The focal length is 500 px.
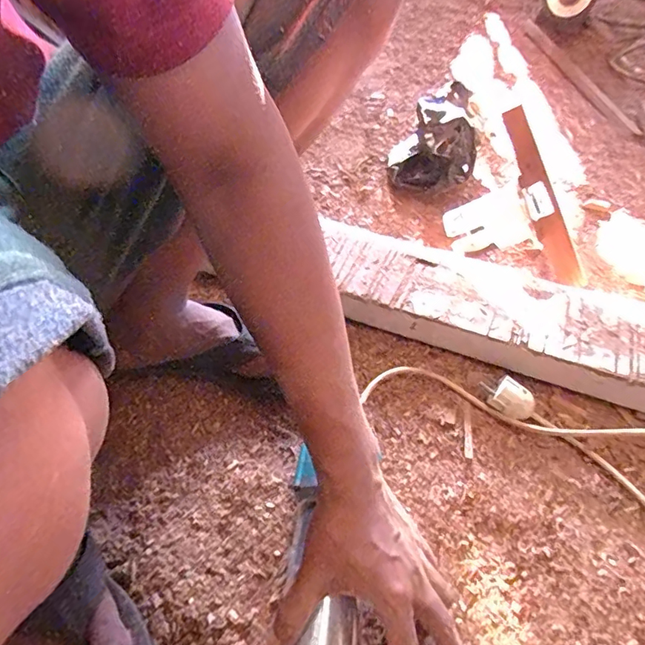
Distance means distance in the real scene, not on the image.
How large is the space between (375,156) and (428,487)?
0.638m

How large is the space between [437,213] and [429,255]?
173mm

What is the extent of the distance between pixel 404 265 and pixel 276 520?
33.1 centimetres

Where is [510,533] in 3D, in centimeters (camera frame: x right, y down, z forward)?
(17.6, 19.7, 45.6)

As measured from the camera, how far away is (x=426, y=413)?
53.5 centimetres

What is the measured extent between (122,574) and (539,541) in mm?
375

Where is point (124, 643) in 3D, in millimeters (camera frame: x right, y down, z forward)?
(-149, 244, 386)

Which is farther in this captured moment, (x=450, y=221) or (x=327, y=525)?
(x=450, y=221)

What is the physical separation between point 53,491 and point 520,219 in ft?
2.036

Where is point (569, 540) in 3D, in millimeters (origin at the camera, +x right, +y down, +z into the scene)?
(231, 204, 454)

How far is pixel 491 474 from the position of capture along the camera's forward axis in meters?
0.497

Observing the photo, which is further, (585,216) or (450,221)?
(585,216)

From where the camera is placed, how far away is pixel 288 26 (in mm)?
334

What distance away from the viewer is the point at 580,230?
802 mm

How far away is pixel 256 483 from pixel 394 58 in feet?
3.840

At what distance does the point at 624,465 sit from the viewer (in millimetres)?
495

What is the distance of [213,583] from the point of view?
436 mm

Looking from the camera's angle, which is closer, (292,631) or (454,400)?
(292,631)

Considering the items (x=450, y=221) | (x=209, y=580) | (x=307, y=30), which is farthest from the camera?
(x=450, y=221)

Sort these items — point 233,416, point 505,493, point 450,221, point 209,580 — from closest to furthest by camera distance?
point 209,580 → point 505,493 → point 233,416 → point 450,221

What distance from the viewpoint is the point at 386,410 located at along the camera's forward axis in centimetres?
54.3

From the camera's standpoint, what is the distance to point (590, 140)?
100.4 centimetres

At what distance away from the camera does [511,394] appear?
51.8cm
